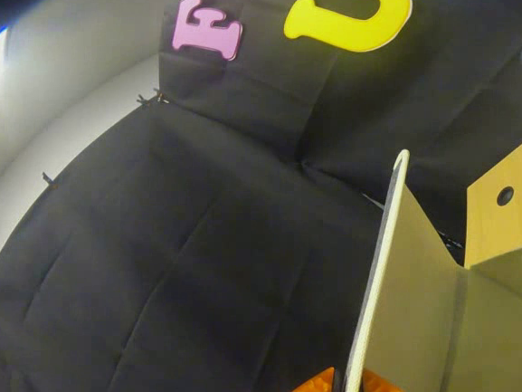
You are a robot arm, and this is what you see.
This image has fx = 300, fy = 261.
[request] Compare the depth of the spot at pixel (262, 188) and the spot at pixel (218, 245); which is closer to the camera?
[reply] The spot at pixel (218, 245)
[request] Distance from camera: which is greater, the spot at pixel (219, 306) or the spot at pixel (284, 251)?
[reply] The spot at pixel (284, 251)
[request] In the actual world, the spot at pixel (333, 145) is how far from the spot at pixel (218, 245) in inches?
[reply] ~20 in
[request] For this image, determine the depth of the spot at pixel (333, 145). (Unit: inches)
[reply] ~37 in
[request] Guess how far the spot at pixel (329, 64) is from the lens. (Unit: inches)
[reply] ~30 in
